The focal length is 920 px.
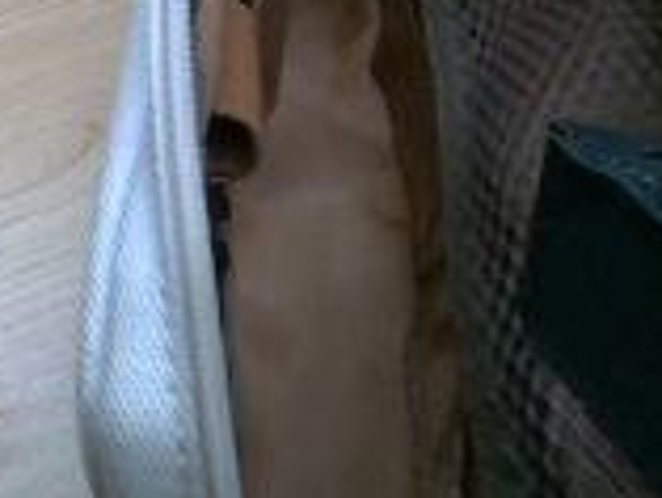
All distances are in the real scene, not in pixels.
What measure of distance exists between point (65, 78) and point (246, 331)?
0.091 meters

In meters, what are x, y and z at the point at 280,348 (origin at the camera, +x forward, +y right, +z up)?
(0.202, -0.012, -0.021)

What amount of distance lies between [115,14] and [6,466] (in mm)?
137

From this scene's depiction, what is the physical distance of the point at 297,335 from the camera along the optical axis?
8.06 inches

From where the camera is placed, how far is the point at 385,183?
0.762 ft

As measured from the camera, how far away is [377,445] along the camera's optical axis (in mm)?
197

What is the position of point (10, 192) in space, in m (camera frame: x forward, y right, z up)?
(0.216, -0.079, 0.014)

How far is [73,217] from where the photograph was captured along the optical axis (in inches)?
8.48

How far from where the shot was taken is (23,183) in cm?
21.7

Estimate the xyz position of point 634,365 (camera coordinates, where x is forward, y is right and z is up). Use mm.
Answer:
(95, 28, -11)

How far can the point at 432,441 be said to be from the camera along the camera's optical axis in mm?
196

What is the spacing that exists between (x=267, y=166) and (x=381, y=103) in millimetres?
38

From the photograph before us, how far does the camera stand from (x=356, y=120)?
0.789 feet

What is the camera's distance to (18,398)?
0.612 ft

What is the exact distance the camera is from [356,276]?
0.217 m
